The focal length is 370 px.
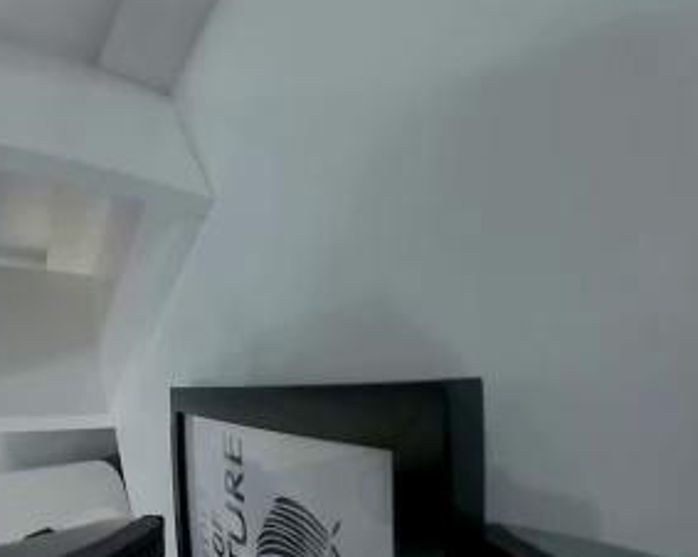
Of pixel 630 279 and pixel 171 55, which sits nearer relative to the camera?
pixel 630 279

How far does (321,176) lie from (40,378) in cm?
35.7

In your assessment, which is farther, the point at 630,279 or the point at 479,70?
the point at 479,70

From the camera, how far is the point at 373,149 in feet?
0.488

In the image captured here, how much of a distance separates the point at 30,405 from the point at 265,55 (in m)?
0.365

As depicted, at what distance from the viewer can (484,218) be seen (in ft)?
0.371

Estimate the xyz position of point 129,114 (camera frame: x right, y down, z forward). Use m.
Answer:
(-0.165, -0.133, 0.255)

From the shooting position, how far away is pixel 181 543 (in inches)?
6.94

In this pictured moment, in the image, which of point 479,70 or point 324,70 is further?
point 324,70

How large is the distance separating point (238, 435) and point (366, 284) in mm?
72

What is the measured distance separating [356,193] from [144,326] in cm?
22.3

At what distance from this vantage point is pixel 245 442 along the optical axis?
112mm

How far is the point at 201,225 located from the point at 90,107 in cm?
12.6

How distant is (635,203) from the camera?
0.085m

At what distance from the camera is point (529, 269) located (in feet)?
0.332

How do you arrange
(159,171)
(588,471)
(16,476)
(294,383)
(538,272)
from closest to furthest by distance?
(588,471), (538,272), (294,383), (159,171), (16,476)

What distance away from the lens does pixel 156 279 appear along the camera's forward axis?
0.258 metres

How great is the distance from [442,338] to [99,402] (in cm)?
37.1

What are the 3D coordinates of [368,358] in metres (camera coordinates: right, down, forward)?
(0.007, 0.029, 0.133)

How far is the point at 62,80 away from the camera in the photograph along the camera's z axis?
23.6 centimetres

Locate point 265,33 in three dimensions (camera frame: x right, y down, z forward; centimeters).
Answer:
(-5.3, -16.8, 23.2)

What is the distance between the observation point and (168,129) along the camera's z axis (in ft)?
0.910

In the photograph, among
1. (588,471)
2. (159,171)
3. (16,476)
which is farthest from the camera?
(16,476)
